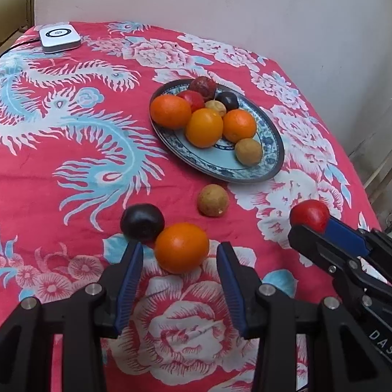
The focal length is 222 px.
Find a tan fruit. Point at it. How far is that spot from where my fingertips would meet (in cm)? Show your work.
Where the fingertips would meet: at (176, 248), depth ≈ 13.1 cm
Tan fruit: at (213, 199), depth ≈ 15.3 cm
Ahead = object depth - fingertip depth = 15.3 - 13.1 = 2.2 cm
Right of the fingertips ≈ 2.5 cm
Down from the fingertips ≈ -2.8 cm
Distance = √(ahead² + right² + down²) = √(2.2² + 2.5² + (-2.8)²) = 4.4 cm
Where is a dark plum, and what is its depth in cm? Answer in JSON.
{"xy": [142, 221], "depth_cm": 13.1}
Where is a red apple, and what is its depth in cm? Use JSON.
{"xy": [310, 214], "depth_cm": 12.7}
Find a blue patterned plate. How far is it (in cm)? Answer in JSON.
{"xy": [264, 167], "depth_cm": 20.5}
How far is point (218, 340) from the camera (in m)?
0.119
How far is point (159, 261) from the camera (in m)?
0.123
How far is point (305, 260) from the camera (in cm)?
17.0
